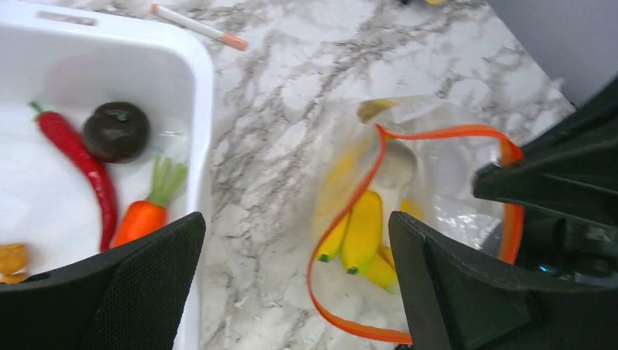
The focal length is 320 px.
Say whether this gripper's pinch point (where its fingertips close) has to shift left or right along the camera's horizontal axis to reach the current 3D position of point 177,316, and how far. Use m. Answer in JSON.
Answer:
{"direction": "left", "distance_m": 0.043}

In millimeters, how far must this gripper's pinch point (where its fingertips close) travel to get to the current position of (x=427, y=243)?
64

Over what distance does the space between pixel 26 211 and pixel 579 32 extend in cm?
82.5

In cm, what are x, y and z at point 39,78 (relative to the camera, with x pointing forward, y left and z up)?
(29.3, 25.5, 9.4)

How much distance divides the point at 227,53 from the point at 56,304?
1.328 feet

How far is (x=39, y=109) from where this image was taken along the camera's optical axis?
1.112 feet

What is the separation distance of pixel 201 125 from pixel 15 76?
0.664ft

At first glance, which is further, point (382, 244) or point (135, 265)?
point (382, 244)

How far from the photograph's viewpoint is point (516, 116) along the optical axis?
0.51 m

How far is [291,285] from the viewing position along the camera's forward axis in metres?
0.38

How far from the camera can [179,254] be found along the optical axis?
0.12 metres

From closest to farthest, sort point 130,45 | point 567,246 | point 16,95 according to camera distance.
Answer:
point 130,45, point 16,95, point 567,246

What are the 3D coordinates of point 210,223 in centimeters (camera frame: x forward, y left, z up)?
(36.9, 11.8, -5.2)

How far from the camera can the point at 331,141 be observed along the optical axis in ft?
1.40

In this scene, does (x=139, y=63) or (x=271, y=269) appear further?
(x=271, y=269)

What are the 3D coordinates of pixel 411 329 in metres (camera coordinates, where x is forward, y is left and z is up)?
(0.120, -0.038, -0.057)

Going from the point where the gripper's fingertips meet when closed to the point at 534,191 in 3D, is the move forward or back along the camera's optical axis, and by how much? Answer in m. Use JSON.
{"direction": "forward", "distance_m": 0.038}

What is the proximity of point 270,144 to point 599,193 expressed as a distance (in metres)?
0.32

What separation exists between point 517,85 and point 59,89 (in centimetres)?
63.8

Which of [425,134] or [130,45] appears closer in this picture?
[425,134]

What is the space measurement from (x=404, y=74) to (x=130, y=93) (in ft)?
1.20

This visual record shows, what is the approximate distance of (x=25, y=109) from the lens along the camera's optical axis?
0.34m

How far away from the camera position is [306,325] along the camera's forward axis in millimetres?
376

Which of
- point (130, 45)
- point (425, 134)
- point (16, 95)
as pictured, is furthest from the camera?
point (16, 95)

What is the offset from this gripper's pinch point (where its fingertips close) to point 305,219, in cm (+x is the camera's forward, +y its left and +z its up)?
(25.0, 0.1, -3.2)

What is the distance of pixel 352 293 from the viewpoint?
0.40m

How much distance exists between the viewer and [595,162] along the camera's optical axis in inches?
6.56
